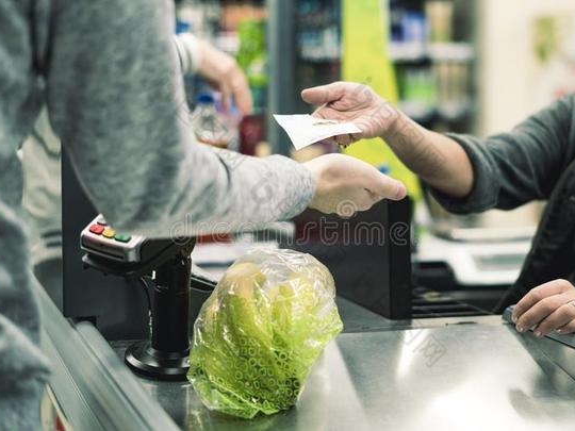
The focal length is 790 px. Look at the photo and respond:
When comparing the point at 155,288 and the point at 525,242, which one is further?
the point at 525,242

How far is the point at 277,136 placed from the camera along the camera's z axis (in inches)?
167

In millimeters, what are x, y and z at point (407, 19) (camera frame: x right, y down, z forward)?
(710, -1161, 4676)

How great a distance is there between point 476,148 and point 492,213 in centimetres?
286

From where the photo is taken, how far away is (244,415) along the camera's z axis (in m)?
1.02

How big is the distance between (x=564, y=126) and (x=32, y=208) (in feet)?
4.44

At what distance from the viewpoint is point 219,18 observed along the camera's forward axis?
182 inches

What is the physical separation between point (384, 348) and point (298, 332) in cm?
34

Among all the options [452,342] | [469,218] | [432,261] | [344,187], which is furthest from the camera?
[469,218]

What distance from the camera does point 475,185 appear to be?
198 centimetres

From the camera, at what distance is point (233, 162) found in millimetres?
888

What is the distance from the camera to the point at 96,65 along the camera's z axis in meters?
0.73

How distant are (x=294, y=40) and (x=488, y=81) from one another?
50.7 inches

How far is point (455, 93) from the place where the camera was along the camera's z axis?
490 cm

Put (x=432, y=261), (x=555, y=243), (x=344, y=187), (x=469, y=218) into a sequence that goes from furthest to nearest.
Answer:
(x=469, y=218) > (x=432, y=261) > (x=555, y=243) > (x=344, y=187)

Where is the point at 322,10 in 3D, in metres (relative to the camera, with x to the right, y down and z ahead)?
(0.19, -1.15, 4.42)

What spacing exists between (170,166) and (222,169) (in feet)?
0.26

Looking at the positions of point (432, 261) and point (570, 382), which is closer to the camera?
point (570, 382)

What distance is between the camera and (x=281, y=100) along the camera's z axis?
421cm

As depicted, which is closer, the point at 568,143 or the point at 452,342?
the point at 452,342

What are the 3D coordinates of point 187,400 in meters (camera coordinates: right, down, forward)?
(-0.14, 0.26, 1.09)

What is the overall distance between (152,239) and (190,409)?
0.24 metres

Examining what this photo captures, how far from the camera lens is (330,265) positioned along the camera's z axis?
168cm
